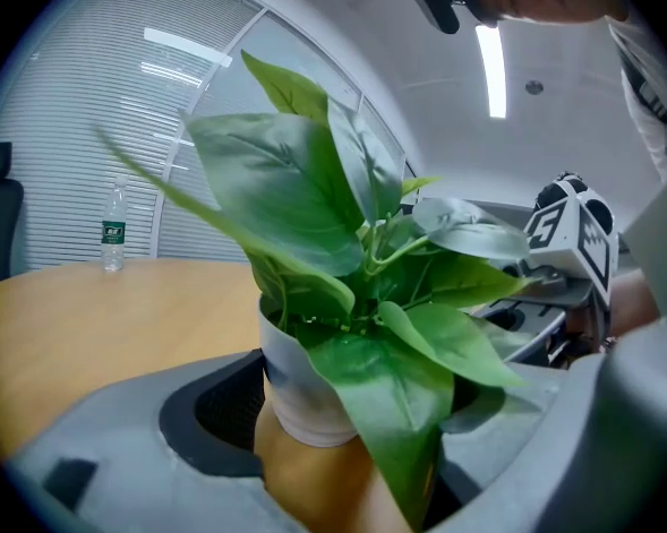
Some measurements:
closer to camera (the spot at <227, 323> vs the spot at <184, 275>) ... the spot at <227, 323>
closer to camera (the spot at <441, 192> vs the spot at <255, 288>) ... the spot at <255, 288>
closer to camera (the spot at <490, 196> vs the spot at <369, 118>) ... the spot at <369, 118>
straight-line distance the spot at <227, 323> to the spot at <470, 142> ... 4.03m
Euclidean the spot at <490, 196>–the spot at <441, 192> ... 0.90m
